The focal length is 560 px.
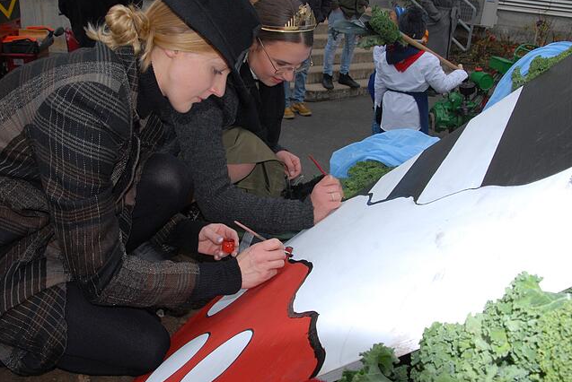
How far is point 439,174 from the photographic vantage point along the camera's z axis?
71.8 inches

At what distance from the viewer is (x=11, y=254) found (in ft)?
5.62

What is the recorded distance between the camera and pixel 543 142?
55.0 inches

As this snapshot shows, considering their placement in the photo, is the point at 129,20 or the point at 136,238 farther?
the point at 136,238

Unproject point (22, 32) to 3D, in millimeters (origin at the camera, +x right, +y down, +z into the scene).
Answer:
(-2831, -1700, 5988)

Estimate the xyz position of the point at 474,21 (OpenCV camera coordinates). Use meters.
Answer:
(3.31, -2.98, 9.81)

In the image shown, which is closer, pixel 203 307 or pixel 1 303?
pixel 1 303

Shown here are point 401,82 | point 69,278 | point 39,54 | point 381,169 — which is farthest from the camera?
point 39,54

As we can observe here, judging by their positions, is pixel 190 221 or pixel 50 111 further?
pixel 190 221

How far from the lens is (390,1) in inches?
377

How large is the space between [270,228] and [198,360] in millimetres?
645

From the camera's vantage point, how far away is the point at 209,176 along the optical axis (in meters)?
2.09

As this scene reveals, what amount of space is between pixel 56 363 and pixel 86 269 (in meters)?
0.48

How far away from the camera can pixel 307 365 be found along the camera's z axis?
1170mm

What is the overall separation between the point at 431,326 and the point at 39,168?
109cm

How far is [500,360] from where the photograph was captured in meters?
0.94

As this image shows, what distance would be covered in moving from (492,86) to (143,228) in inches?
137

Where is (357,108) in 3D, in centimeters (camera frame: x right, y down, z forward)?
(85, -99, 664)

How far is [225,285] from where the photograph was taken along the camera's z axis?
68.1 inches

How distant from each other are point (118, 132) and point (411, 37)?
297cm

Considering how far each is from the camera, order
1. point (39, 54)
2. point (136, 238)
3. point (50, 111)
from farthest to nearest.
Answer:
1. point (39, 54)
2. point (136, 238)
3. point (50, 111)

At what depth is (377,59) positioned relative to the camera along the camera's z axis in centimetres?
410

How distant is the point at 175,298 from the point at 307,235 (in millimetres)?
578
